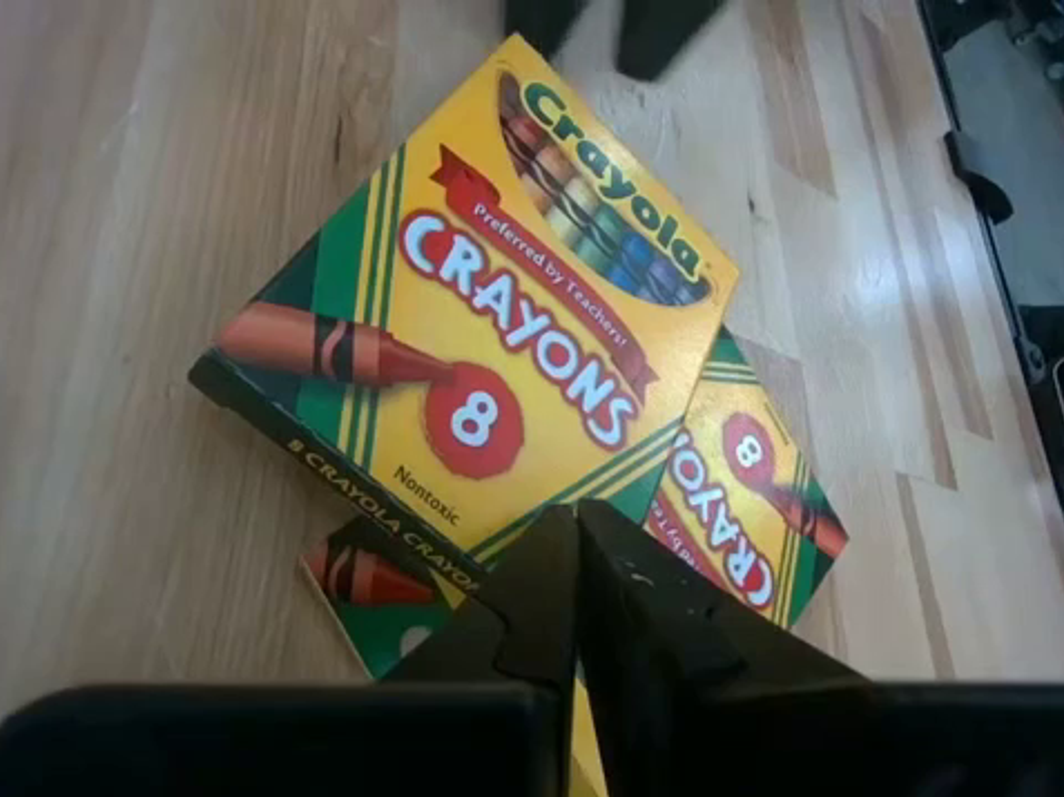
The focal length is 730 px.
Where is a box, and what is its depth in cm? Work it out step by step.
Location: (465, 353)
Endpoints: (349, 202), (650, 497)
Apparent size = sqrt((650 - 349)**2 + (497 - 202)**2) = 421 px
Physical size ~ 7.2 cm
Distance = focal length * physical size / apparent size = 730 * 7.2 / 421 = 12.5 cm
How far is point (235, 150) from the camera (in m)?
0.113
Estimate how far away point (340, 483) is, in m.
0.102
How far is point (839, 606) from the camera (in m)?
0.178
